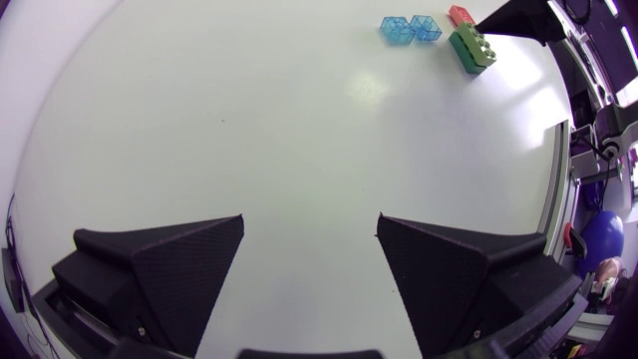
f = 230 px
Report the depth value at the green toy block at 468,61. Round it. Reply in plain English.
Depth: 23 cm.
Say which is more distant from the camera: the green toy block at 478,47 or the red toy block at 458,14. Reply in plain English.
The red toy block is the farther one.
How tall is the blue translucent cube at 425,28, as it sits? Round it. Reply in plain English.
I'd say 2 cm.
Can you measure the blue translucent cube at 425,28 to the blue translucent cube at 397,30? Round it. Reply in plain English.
I'd say 5 cm.
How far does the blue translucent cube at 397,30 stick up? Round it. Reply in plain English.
It's 2 cm tall.
